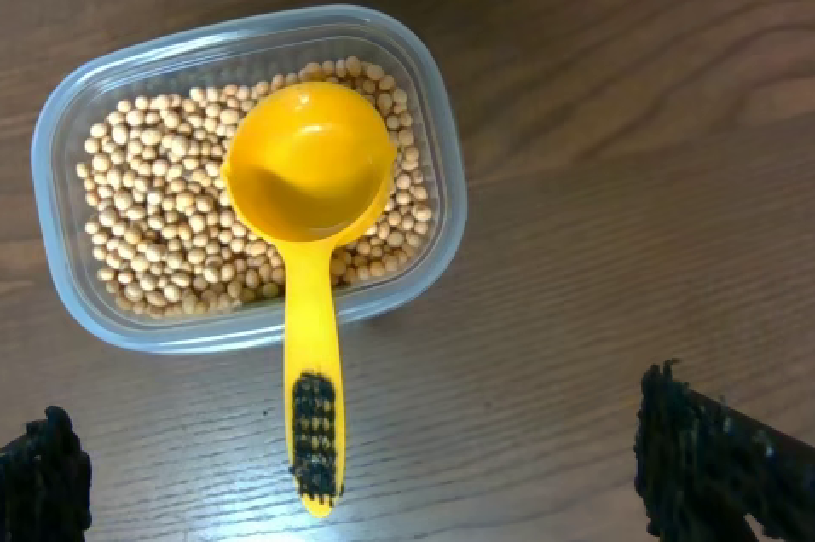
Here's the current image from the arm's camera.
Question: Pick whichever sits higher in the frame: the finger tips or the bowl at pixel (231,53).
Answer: The bowl at pixel (231,53).

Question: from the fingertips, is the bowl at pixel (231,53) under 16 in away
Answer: Yes.

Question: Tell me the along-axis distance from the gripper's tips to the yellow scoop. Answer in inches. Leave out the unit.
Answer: 5.7

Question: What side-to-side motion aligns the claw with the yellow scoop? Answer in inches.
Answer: 0.6 left

